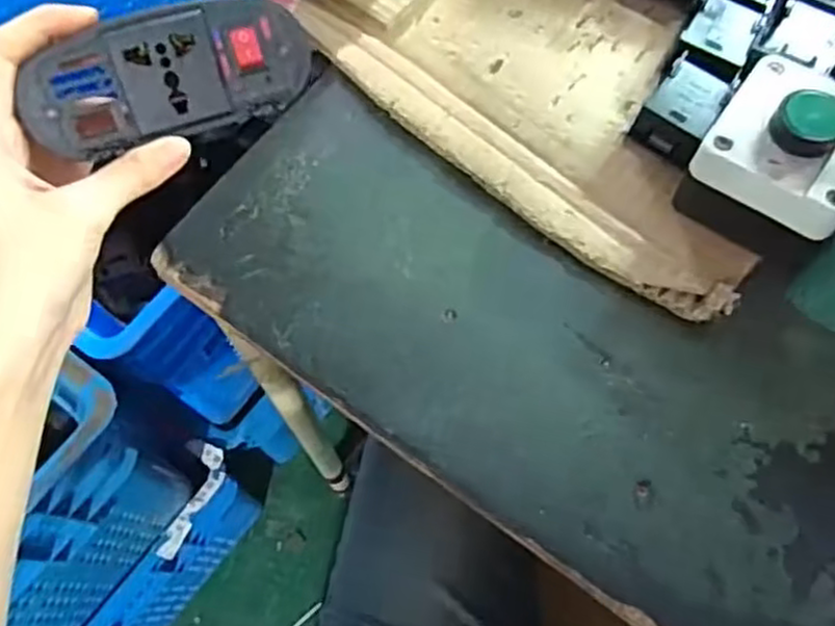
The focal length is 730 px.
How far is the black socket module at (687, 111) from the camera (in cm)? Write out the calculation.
Edges: (707, 68), (653, 152)
Physical size ≈ 5.1 cm
Apparent size = sqrt((707 - 653)^2 + (152 - 68)^2) = 100 px
Depth = focal length * physical size / apparent size = 730 * 5.1 / 100 = 37.2 cm
